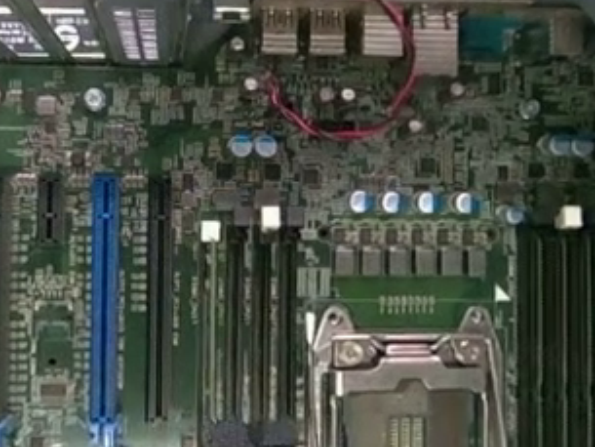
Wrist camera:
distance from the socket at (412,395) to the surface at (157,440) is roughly 9.9 cm
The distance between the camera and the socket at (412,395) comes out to 30.7 cm.
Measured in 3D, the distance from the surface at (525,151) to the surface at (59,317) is 19.4 cm.
